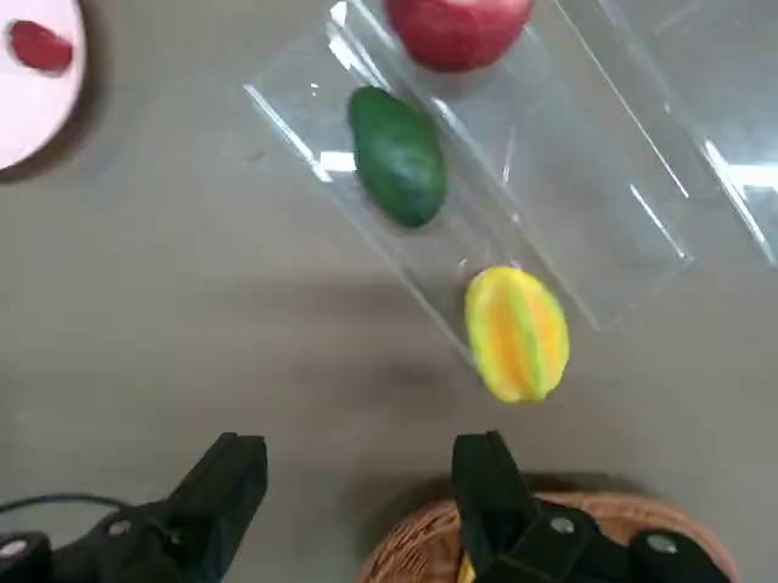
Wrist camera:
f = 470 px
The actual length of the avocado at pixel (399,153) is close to 4 inches.
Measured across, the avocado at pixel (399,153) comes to 2 inches.
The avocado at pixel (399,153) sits 12 inches from the camera.
